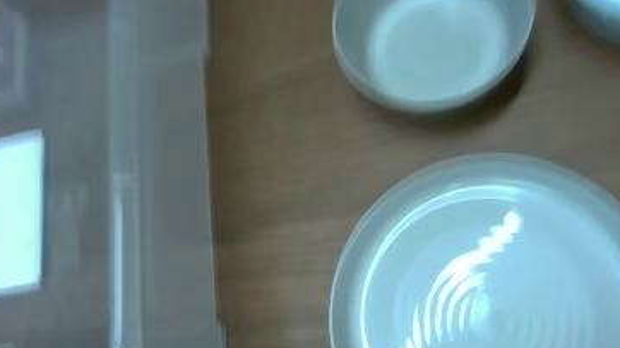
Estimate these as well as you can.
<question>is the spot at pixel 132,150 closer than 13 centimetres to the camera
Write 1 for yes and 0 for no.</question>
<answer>0</answer>
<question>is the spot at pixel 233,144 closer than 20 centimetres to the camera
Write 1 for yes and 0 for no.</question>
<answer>0</answer>
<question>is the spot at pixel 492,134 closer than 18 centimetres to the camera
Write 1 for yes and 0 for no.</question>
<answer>0</answer>
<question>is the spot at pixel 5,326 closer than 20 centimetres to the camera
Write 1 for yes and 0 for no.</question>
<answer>0</answer>
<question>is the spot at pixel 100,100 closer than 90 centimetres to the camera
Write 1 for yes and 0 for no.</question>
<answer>1</answer>
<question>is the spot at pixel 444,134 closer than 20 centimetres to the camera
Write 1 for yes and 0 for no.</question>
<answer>0</answer>
